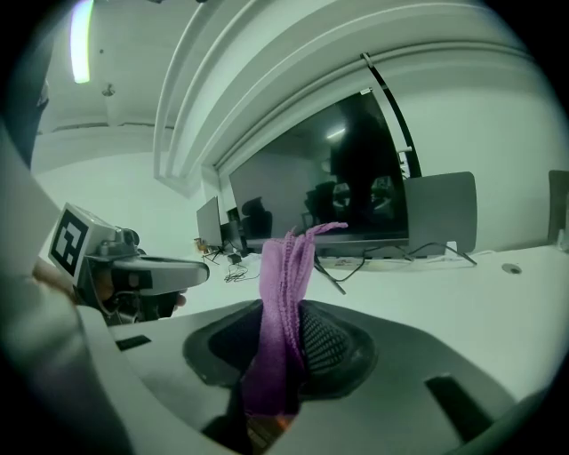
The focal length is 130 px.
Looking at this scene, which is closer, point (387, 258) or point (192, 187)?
point (387, 258)

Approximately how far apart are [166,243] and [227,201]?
1126 mm

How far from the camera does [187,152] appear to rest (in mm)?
1263

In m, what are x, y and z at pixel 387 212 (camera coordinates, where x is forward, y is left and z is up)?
(0.245, -0.219, 0.043)

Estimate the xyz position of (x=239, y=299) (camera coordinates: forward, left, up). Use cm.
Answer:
(37.8, 13.9, -20.3)

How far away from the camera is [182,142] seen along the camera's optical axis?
113.8 cm

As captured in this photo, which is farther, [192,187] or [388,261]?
[192,187]

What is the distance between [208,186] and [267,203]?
1.333m

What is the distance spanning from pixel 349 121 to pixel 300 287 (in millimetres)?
346

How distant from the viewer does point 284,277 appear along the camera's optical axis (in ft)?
0.307

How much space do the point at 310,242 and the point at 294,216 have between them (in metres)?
0.305

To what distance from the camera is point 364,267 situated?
389mm

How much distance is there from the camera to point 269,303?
0.093 metres

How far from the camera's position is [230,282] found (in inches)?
20.16

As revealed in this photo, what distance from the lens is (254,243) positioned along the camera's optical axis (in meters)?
0.586

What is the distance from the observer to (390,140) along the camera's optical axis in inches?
7.71

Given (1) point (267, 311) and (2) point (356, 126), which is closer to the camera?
(1) point (267, 311)

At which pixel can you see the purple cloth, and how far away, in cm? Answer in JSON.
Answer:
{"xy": [287, 266], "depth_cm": 9.7}
